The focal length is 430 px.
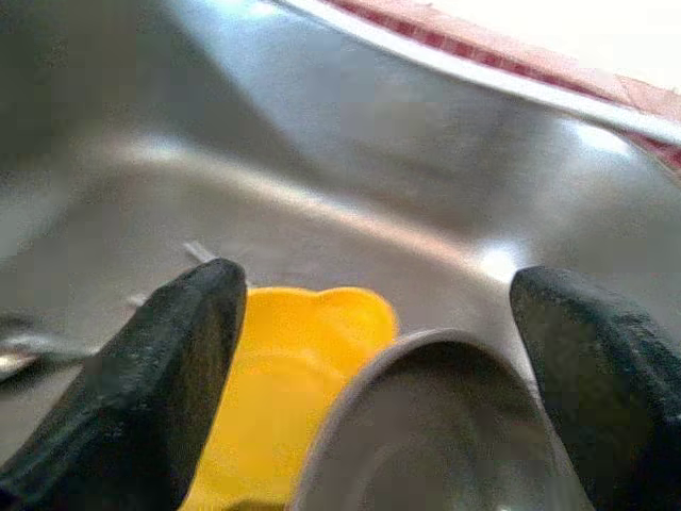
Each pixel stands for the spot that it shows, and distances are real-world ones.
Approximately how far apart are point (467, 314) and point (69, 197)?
0.28 m

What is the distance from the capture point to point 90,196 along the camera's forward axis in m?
0.29

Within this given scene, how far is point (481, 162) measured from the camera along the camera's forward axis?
0.914 ft

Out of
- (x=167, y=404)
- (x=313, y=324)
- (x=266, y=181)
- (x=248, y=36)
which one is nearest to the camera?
(x=167, y=404)

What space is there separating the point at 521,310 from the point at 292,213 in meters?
0.25

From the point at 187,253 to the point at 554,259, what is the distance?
239mm

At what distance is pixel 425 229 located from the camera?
1.058ft

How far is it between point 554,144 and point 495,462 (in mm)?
184

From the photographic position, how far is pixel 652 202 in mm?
225

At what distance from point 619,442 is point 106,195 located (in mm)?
318

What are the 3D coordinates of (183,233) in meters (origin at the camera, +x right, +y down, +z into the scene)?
(-0.107, -0.011, 0.295)

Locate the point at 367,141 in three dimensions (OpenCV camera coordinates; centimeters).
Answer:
(1.9, -7.4, 29.2)

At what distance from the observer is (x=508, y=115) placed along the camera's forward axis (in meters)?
0.26

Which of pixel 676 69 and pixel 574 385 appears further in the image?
pixel 676 69

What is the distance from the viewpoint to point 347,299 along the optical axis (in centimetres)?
22.2

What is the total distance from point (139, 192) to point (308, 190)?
0.12 metres

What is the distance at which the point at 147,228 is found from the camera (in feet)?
0.95

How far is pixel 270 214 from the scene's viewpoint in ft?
1.06

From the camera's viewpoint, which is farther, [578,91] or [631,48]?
[631,48]

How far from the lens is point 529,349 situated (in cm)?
9.2

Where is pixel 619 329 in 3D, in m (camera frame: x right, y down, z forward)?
(0.044, 0.012, 0.067)

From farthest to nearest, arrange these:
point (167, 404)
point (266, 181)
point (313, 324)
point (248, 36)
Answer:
point (266, 181) → point (248, 36) → point (313, 324) → point (167, 404)

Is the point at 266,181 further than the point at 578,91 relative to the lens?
Yes
